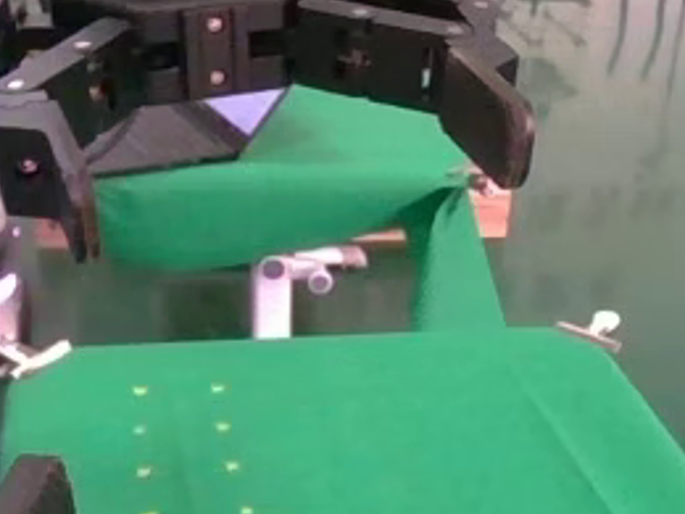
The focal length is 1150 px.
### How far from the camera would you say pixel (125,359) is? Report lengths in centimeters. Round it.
Maybe 109 cm.

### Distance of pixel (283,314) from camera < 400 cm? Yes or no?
Yes

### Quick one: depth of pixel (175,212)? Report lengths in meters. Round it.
Around 1.53 m.

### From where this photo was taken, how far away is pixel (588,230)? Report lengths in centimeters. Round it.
The depth is 288 cm.

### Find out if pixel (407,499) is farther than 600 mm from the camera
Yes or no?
Yes

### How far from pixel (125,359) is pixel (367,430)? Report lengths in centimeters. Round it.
Just about 25 cm.

